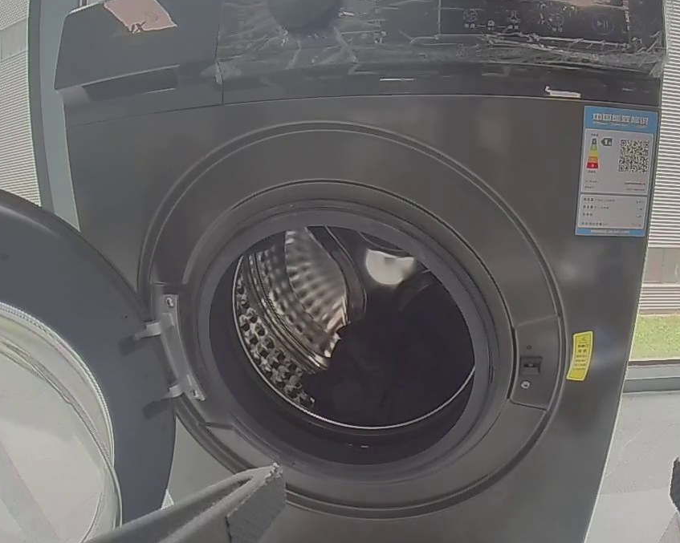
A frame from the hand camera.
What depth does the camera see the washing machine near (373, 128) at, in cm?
33.2
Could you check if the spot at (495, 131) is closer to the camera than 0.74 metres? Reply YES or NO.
YES.
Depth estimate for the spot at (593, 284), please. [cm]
31.8
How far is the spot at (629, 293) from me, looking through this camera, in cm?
31.1
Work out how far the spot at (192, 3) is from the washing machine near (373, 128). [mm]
206
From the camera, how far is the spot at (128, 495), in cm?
42.3
